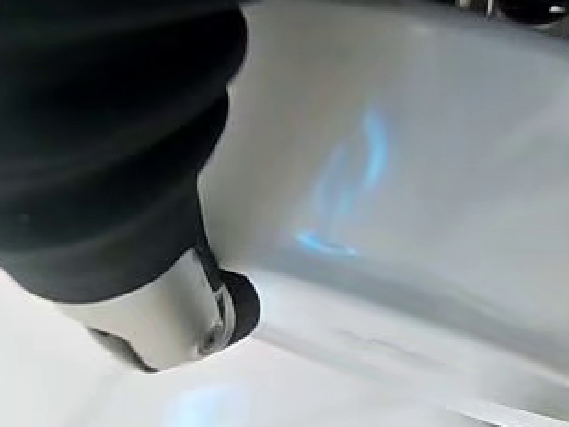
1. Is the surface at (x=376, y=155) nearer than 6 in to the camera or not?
yes
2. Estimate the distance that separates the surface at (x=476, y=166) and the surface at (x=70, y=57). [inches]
2.0 in
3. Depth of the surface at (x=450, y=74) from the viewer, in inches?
2.9 in
